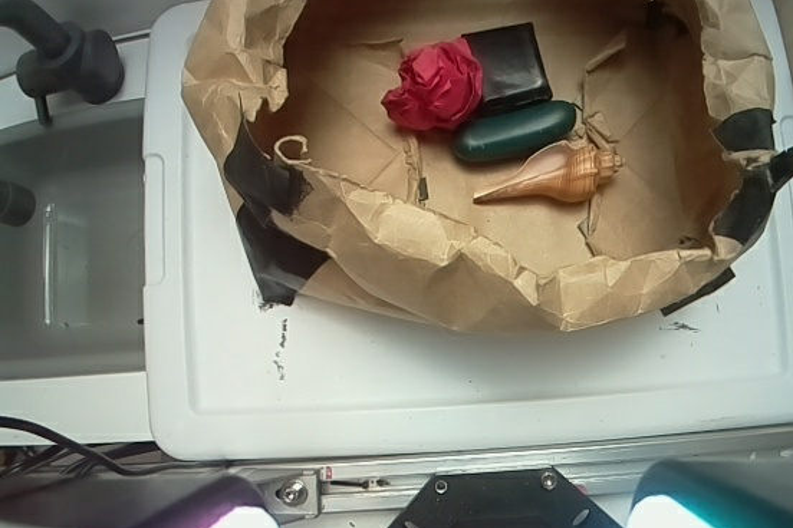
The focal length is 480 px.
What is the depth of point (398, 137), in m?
0.28
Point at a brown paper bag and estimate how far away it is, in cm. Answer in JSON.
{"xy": [355, 211], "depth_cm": 18.0}
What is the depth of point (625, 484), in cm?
27.1
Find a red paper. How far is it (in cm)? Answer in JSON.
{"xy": [438, 93], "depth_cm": 24.9}
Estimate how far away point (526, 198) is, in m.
0.28
